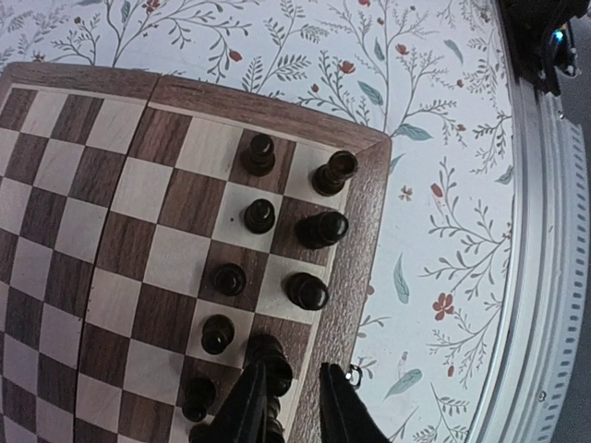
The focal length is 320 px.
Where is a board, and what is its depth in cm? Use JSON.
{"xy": [127, 189], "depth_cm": 15.0}
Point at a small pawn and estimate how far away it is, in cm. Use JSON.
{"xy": [329, 179], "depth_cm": 14.8}
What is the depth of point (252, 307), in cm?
15.1
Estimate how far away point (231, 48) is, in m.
0.198
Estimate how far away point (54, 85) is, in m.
0.152
